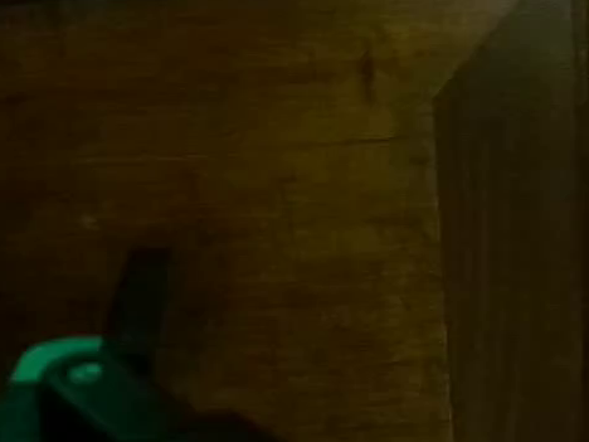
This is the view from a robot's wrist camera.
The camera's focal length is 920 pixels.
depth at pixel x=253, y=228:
15.5in
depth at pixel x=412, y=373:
16.5in
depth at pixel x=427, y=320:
16.2in
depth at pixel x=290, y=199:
15.3in
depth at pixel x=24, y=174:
15.0in
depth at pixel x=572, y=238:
15.8in
